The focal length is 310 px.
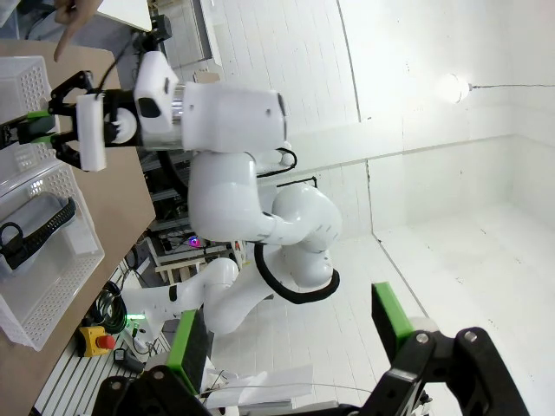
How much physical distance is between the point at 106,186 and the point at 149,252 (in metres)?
2.065

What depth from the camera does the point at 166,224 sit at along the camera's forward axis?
2648 mm

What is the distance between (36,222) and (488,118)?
4.589 metres

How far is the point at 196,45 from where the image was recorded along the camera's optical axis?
2.971 metres

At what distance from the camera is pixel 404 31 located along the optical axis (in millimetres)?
2971

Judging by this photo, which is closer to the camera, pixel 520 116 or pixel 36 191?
pixel 36 191

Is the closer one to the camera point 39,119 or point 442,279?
point 39,119

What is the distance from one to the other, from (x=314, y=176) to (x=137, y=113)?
3533 millimetres

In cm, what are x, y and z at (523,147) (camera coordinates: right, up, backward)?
(342.8, 91.5, -325.3)

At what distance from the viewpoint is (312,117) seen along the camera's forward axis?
3483mm

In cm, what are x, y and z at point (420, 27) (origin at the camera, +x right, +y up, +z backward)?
(172.5, 218.6, -292.8)

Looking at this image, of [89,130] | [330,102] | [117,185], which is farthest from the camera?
[330,102]

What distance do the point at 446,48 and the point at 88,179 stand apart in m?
3.957

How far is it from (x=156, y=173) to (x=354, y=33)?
2.572 m

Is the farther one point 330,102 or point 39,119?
point 330,102

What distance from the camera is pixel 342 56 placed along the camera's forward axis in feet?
10.339

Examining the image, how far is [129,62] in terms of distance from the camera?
2.443 meters

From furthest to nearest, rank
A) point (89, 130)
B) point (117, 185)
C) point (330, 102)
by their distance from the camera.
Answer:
point (330, 102), point (117, 185), point (89, 130)

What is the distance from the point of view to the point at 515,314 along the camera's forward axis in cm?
211.7

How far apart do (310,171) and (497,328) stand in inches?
105.79

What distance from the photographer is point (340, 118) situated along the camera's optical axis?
3.481 meters

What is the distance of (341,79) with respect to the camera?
3273mm

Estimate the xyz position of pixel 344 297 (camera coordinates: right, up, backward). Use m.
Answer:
(0.761, -0.869, -3.163)
